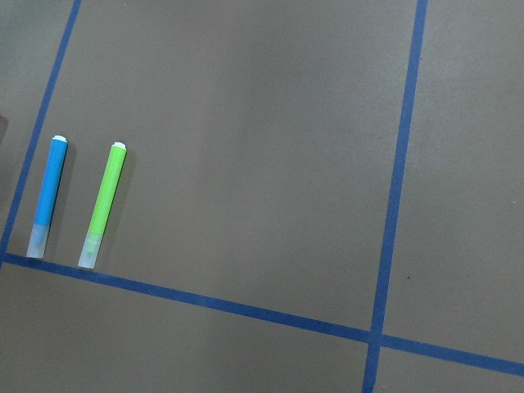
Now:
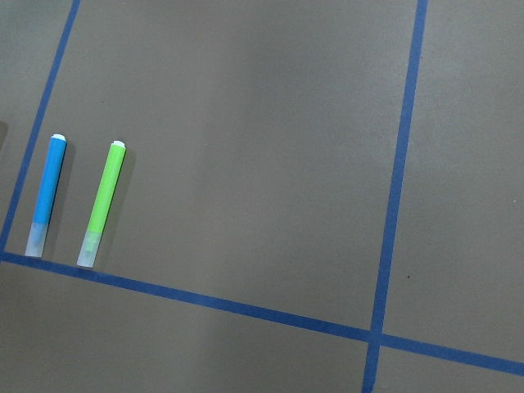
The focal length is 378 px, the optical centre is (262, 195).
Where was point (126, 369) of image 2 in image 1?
[127, 370]
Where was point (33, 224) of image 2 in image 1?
[35, 226]
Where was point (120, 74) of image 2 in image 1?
[121, 75]
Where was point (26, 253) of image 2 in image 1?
[28, 254]
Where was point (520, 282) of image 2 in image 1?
[520, 283]
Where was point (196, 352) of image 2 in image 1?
[196, 353]
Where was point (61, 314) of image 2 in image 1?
[63, 315]
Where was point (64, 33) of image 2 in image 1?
[65, 34]
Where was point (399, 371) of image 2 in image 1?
[399, 371]
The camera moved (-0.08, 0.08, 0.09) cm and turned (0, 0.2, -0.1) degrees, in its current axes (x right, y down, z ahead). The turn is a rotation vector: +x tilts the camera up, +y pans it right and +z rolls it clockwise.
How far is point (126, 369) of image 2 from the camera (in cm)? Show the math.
Match in image 1: (127, 370)
Lens distortion: small
Without the rotation = (127, 370) rotated by (0, -0.2, 0.1) degrees = (125, 370)
Shift in x = 125 - 126 = -1 px, too small to triangulate
Depth by eye ≈ 35.8 cm
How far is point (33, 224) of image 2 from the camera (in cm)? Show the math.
Match in image 1: (35, 226)
Lens distortion: small
Without the rotation = (35, 226) rotated by (0, -0.2, 0.1) degrees = (33, 226)
Shift in y = 226 - 224 = 2 px, too small to triangulate
Depth by eye ≈ 39.4 cm
